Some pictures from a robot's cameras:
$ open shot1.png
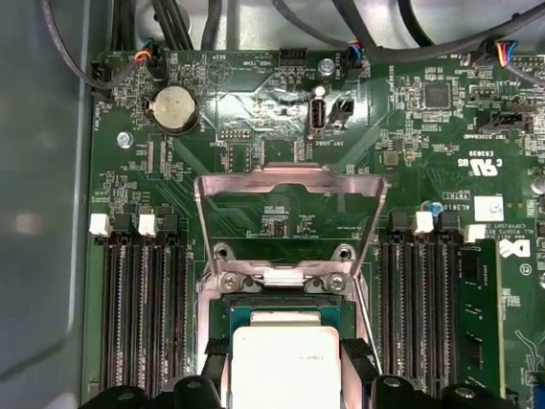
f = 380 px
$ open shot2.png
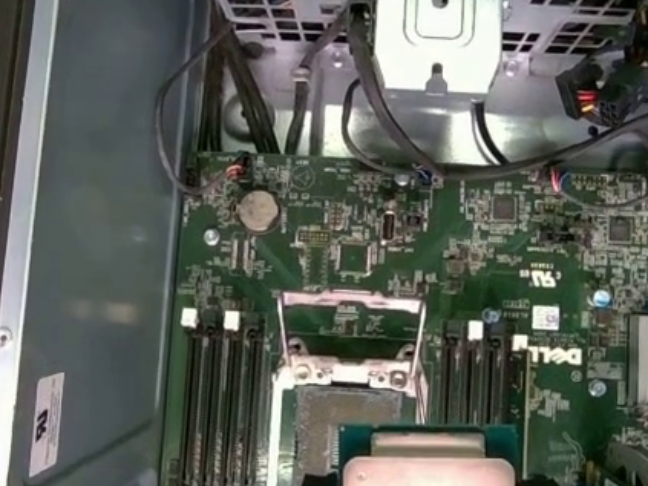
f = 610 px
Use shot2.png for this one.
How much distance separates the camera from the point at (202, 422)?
approx. 30.2 centimeters
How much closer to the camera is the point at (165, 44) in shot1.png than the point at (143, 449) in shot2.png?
8.8 centimeters
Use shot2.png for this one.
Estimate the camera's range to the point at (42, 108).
approx. 16.4 centimeters
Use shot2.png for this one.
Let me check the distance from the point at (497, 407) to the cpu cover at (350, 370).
approx. 7.3 centimeters
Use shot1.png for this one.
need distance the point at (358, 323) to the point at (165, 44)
approx. 16.8 centimeters
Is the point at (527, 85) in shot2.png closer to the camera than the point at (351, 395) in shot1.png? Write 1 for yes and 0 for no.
0
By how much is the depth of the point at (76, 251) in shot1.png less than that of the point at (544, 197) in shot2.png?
13.4 centimeters
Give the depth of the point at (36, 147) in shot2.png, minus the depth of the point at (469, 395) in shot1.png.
6.5 centimeters
